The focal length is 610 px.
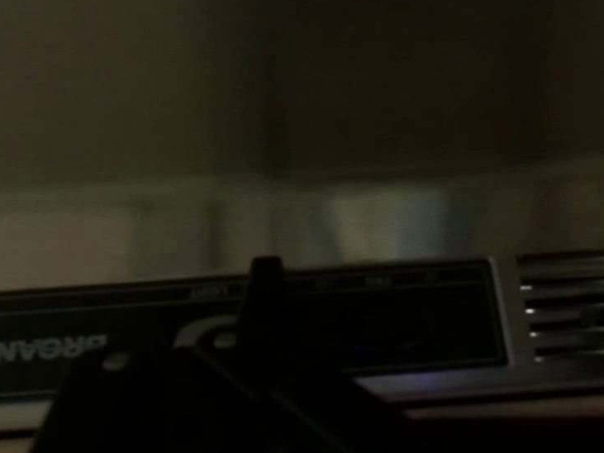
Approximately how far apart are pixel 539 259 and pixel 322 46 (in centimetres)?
8.2

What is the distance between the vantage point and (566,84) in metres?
0.16

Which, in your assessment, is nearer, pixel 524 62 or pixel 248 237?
pixel 524 62

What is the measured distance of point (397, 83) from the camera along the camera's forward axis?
15.4cm

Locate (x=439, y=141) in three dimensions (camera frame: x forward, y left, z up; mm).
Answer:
(168, -39, 24)

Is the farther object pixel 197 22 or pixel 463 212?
pixel 463 212

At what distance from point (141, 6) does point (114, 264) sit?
0.07 m

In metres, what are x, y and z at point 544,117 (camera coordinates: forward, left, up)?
(0.163, -0.067, 0.030)

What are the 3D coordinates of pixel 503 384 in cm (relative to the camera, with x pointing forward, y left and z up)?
(15.2, -5.1, -4.0)

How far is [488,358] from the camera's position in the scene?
0.506 ft

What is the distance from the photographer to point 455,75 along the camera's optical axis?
0.15m

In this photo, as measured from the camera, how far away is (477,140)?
0.17m

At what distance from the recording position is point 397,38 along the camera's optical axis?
145 millimetres

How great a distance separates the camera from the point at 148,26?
0.14 metres

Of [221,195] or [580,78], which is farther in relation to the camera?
[221,195]

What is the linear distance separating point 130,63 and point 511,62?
3.71 inches

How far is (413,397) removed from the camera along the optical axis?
0.499ft

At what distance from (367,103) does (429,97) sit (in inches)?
0.64

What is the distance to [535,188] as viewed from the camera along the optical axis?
0.565 feet

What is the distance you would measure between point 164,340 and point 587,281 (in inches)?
4.53

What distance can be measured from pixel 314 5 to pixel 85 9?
0.05 metres
